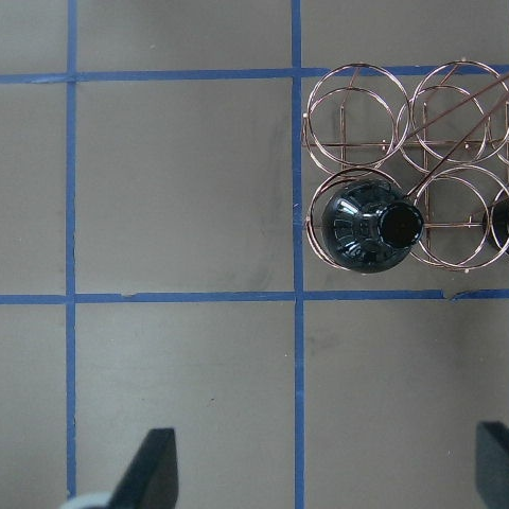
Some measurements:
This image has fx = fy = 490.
Question: does the tool need to go right to center on the basket at (x=422, y=147)
Return a boolean.
Answer: True

Question: Give the along-axis distance from the fingertip plane to the basket at (x=422, y=147). I need it in cm.
Answer: 37.5 cm.

